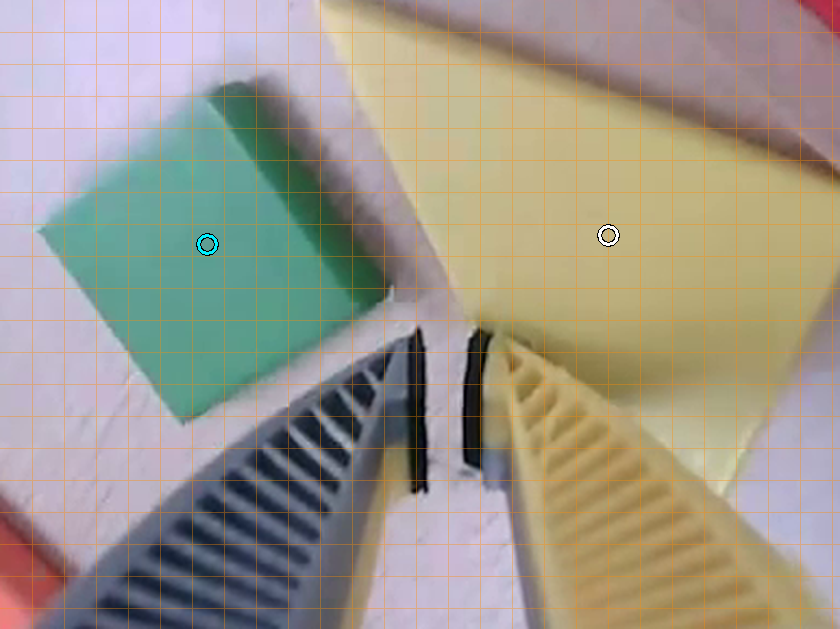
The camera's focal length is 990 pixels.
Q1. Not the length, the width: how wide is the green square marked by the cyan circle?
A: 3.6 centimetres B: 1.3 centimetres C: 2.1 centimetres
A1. A: 3.6 centimetres

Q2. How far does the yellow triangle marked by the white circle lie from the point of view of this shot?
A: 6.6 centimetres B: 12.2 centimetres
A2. B: 12.2 centimetres

